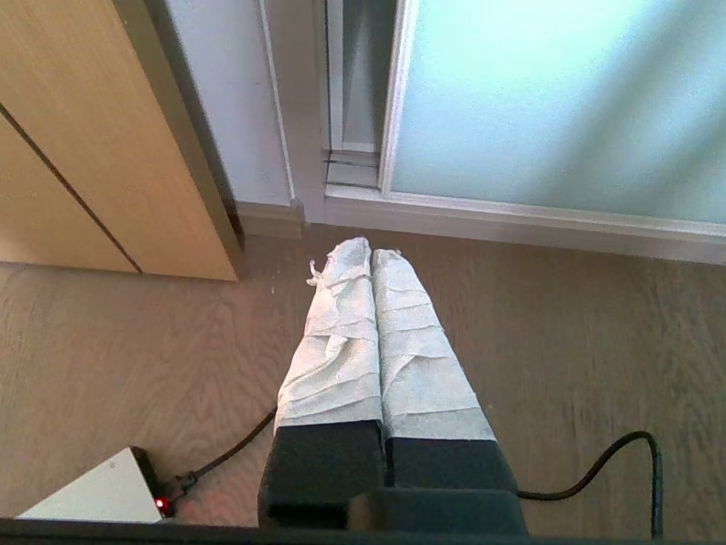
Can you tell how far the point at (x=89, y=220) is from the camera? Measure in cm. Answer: around 60.2 cm
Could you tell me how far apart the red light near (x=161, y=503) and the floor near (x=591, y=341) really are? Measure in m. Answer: around 0.619 m
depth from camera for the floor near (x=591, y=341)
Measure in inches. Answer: around 28.8 in
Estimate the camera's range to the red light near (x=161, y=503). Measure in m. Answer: around 0.570 m
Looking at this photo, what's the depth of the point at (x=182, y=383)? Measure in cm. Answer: around 67.3 cm
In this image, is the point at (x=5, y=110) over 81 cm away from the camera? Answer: no
